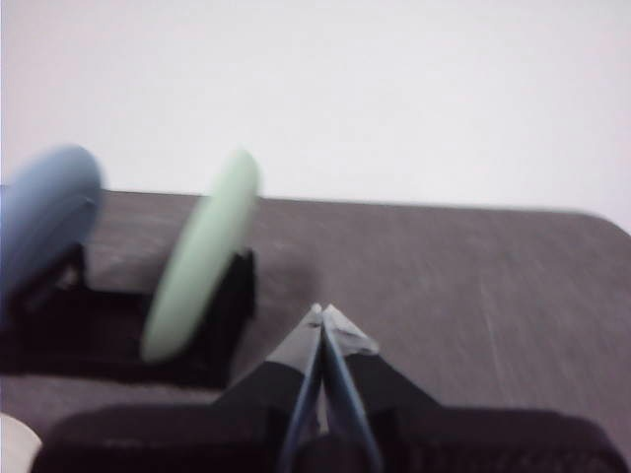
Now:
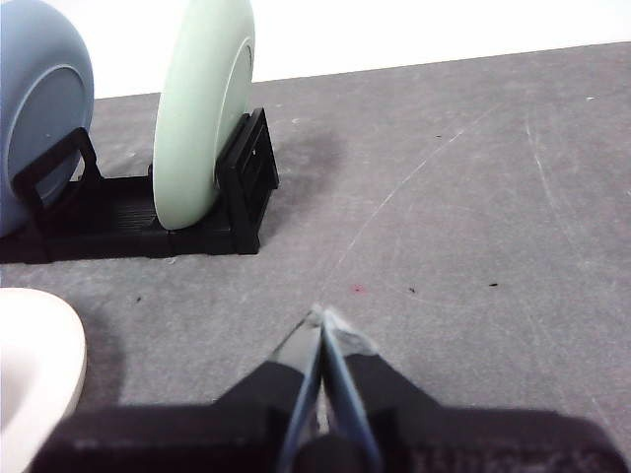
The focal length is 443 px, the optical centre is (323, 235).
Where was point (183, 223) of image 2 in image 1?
[162, 358]
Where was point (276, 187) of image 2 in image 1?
[252, 318]
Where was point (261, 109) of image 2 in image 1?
[250, 249]
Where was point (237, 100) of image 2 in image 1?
[232, 249]
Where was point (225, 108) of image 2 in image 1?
[221, 263]
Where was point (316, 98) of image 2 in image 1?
[300, 224]
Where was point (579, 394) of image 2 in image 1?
out of view
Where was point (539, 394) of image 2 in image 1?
out of view
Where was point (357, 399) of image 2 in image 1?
on the gripper
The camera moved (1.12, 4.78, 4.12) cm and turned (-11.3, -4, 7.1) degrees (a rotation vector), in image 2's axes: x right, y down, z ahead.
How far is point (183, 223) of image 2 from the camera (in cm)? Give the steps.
Match in image 1: (162, 358)
Lens distortion: small
Without the rotation = (162, 358) rotated by (11.3, 4, -7.1) degrees = (212, 282)
Parallax in y = 282 - 223 = 59 px
Pixels from centre = 282 - 235 = 47 px
Depth = (focal length * move down - pixels from centre * move ahead) / parallax = (443 * 4.78 - 47 * 4.12) / 59 = (2117.54 - 193.64) / 59 = 1923.9 / 59 = 32.6 cm
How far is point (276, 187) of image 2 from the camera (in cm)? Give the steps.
Match in image 1: (252, 318)
Lens distortion: small
Without the rotation = (252, 318) rotated by (11.3, 4, -7.1) degrees = (290, 236)
Parallax in y = 236 - 187 = 49 px
Pixels from centre = 236 - 235 = 1 px
Depth = (focal length * move down - pixels from centre * move ahead) / parallax = (443 * 4.78 - 1 * 4.12) / 49 = (2117.54 - 4.12) / 49 = 2113.42 / 49 = 43.1 cm
